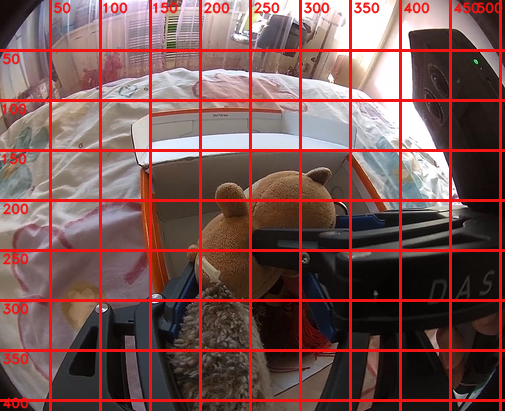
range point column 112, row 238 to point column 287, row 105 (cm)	40.6
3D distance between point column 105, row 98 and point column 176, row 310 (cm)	41.0
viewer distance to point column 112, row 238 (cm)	15.8
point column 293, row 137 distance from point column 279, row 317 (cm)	23.5
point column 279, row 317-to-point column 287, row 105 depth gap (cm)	24.7
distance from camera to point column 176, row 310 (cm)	6.5
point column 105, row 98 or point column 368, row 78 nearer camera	point column 105, row 98
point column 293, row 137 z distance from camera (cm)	26.6
